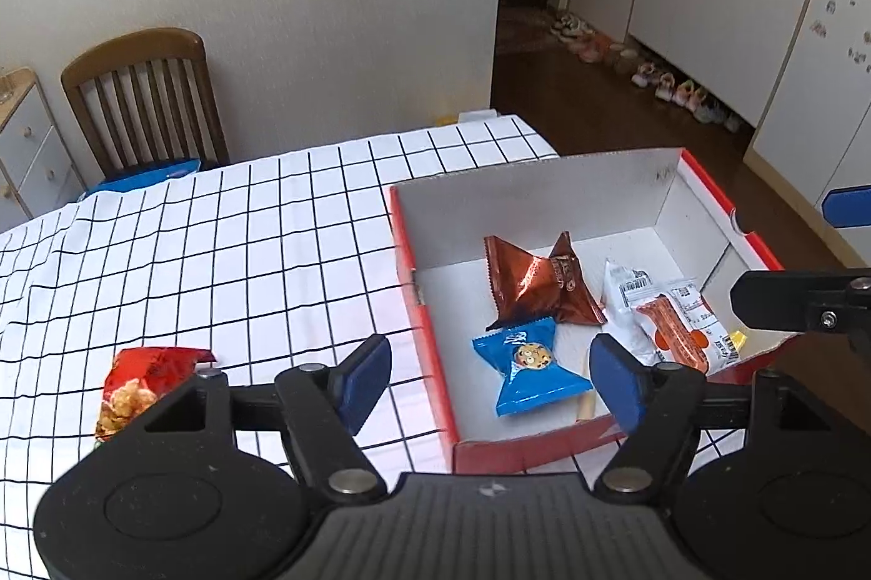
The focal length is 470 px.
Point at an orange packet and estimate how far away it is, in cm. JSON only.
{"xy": [681, 334], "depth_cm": 32.0}
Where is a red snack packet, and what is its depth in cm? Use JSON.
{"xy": [144, 378], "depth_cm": 25.9}
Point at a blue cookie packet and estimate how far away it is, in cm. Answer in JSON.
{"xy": [528, 368], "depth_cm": 32.2}
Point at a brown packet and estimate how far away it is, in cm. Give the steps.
Pixel: (540, 281)
Edge pixels: (489, 283), (583, 278)
Size in the image = √((583 - 489)² + (283 - 278)²) = 94 px
Real size ≈ 7.8 cm
Depth = focal length · real size / size in the image = 470 · 7.8 / 94 = 39.0 cm
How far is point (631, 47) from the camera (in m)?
2.416
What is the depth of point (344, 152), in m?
0.549
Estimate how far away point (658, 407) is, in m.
0.081
